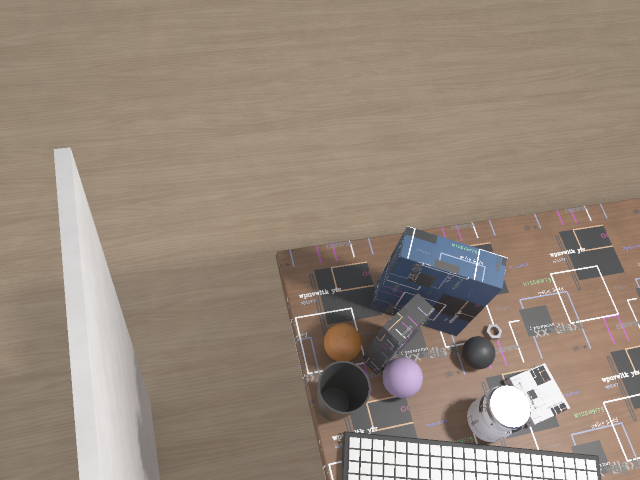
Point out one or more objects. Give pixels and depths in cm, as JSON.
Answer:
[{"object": "ball", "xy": [478, 352], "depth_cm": 115.0}, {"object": "box", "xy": [397, 333], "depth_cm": 102.1}]

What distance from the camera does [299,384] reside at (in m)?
2.09

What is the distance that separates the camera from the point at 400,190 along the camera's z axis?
2472mm

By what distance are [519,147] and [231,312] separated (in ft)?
4.27

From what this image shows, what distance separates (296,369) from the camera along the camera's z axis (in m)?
2.11

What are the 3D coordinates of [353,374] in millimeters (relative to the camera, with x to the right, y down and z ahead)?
(53, 213, 1078)

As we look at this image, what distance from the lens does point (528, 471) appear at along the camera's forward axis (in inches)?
43.56

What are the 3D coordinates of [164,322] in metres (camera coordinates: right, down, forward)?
(-0.485, 0.257, 2.119)

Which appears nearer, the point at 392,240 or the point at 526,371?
the point at 526,371

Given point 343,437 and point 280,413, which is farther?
point 280,413

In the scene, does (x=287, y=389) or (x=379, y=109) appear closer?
(x=287, y=389)

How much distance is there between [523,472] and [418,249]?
41.2 centimetres

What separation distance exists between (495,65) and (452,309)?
196.0 cm

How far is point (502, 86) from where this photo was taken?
2.78 m

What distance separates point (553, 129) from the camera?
2710 mm

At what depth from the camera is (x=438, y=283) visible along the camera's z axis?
106.4 centimetres

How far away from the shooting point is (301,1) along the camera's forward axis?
2.83 m

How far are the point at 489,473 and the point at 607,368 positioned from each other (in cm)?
31.4
